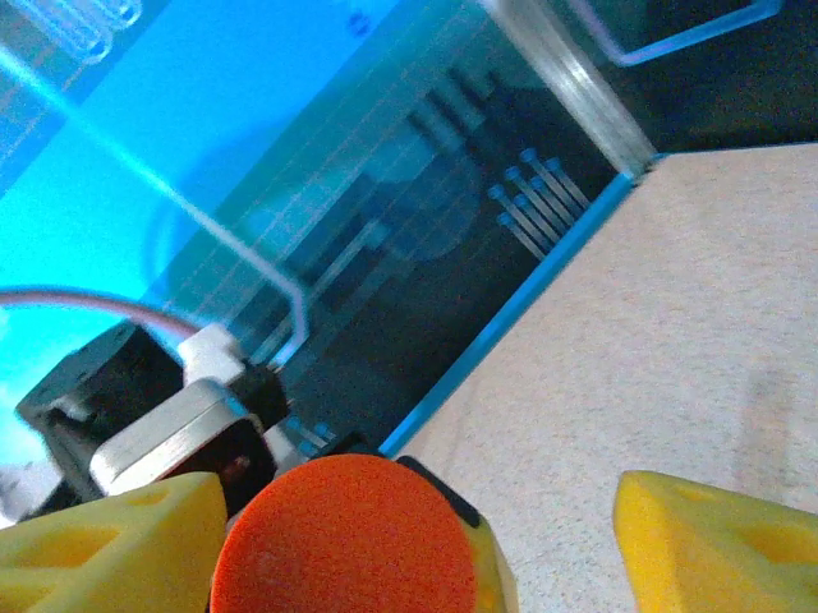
Question: Would lining up on the round red-orange cap mean heading right? (Y/N)
Answer: N.

Question: Need the vertical delta between the gripper's pointing axis and the round red-orange cap in tool coordinates.
Answer: Down 1.0 centimetres.

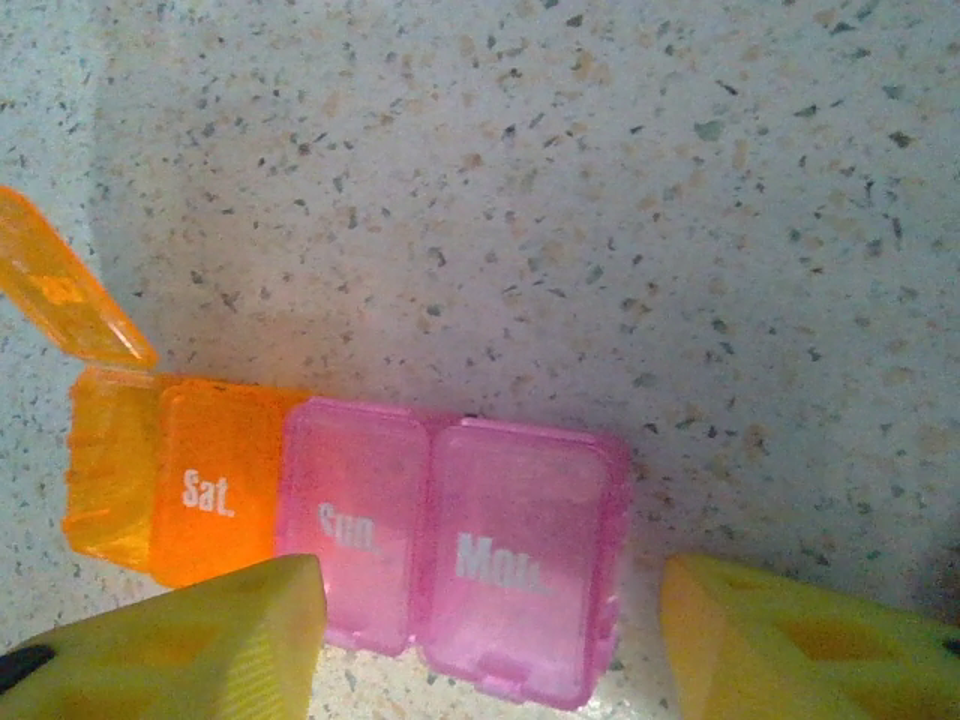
Question: Would lining up on the end orange lid at (45, 278) mean heading right? (Y/N)
Answer: N.

Question: Need the vertical delta between the gripper's pointing axis and the end orange lid at (45, 278) in tool coordinates.
Answer: Up 3.9 centimetres.

